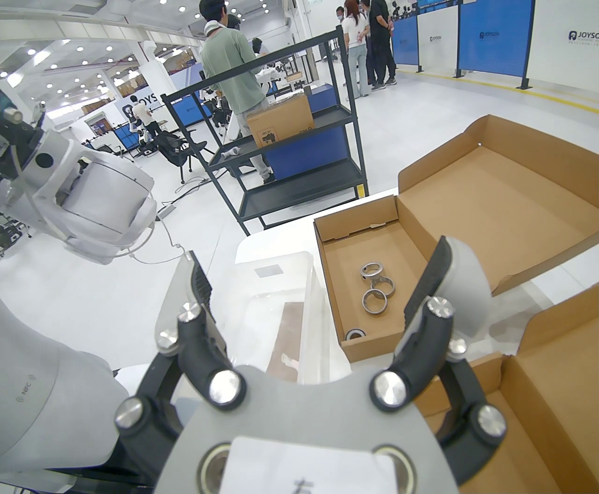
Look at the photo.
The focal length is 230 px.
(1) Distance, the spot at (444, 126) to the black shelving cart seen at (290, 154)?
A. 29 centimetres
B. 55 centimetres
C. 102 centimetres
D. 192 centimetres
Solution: D
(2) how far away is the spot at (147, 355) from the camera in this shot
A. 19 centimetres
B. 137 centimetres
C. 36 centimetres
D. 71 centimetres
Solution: B
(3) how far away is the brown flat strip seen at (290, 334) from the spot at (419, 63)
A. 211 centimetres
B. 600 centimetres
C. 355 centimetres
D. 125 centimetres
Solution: B
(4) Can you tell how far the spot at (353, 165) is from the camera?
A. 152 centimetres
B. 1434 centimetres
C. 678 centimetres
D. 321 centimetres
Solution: A
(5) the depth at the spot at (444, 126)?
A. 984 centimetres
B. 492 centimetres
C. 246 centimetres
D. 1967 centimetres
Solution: C
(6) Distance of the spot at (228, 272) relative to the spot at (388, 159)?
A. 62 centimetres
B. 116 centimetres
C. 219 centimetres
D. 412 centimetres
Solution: C
